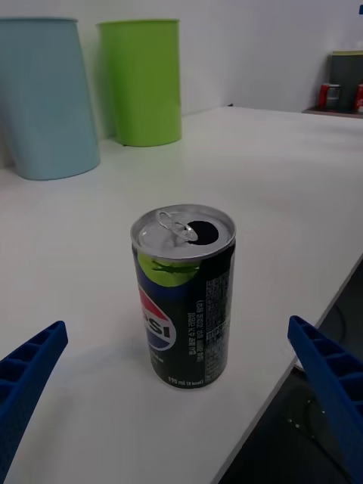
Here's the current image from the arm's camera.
Set the gripper width for the green bin at pixel (x=143, y=68): how wide is it? Use mm. Tell me briefly. Answer: Maybe 140 millimetres.
Which is the far one, the light blue bin at pixel (x=45, y=113) or the green bin at pixel (x=143, y=68)? Tell me briefly. Answer: The green bin is the farther one.
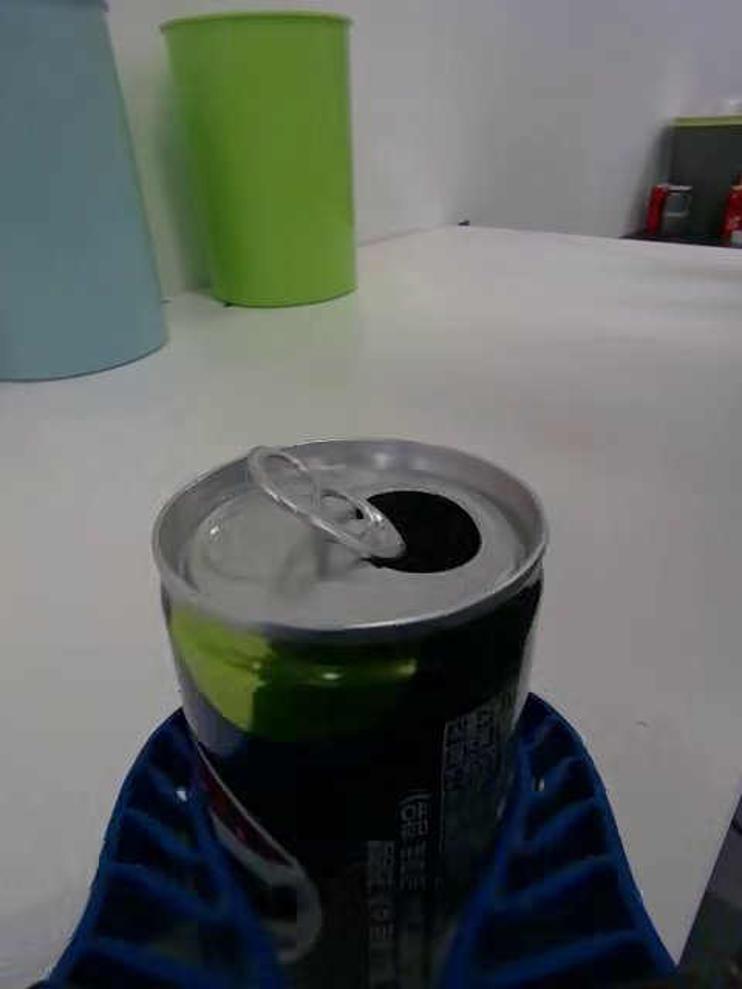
Which is the far one, the green bin at pixel (x=266, y=121) or the light blue bin at pixel (x=76, y=252)? Tell me briefly. Answer: The green bin is the farther one.
